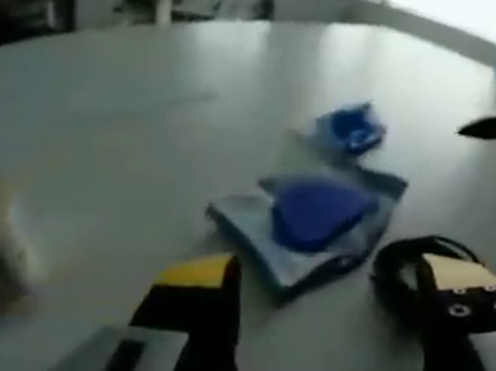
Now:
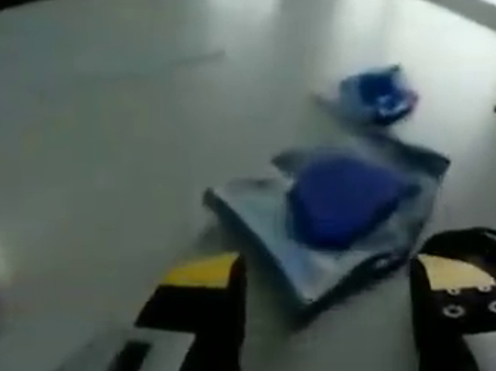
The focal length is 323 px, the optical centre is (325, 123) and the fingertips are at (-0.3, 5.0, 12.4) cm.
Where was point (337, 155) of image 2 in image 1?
[311, 180]
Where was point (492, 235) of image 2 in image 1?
[444, 242]
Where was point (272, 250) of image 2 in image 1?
[259, 249]
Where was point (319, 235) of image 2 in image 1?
[296, 239]
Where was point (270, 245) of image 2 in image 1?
[257, 245]
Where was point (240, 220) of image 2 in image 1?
[235, 227]
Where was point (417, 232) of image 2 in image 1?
[376, 239]
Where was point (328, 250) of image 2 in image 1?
[303, 251]
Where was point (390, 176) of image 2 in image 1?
[355, 196]
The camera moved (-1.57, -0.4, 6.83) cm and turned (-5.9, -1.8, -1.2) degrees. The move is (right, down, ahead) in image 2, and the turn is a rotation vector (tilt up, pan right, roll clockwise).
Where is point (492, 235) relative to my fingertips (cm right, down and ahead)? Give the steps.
In image 1: (444, 242)
Lens distortion: too large to triangulate
Estimated depth ≈ 25.1 cm
Right of the camera ≈ 15.0 cm
Down from the camera ≈ 10.1 cm
Offset = (right, down, depth) - fingertips = (15.0, 10.1, 25.1) - (-0.3, 5.0, 12.4) = (15.3, 5.1, 12.7) cm
Between the fingers? no
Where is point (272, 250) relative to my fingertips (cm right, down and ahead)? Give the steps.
In image 1: (259, 249)
Lens distortion: significant, but it mostly cancels in the depth
Without the rotation = (259, 249) rotated by (5.9, 1.8, 1.2) degrees = (269, 210)
Disparity in y = 210 - 250 = -40 px
Pixels from centre = 210 - 123 = 87 px
Depth = (focal length × move down - pixels from centre × move ahead) / disparity = (323 × (-0.4) - 87 × 6.83) / (-40) = (-129.2 - 594.21) / (-40) = -723.41 / (-40) = 18.1 cm
Right of the camera ≈ -3.2 cm
Down from the camera ≈ 7.6 cm
Offset = (right, down, depth) - fingertips = (-3.2, 7.6, 18.1) - (-0.3, 5.0, 12.4) = (-2.9, 2.6, 5.7) cm
Between the fingers? no
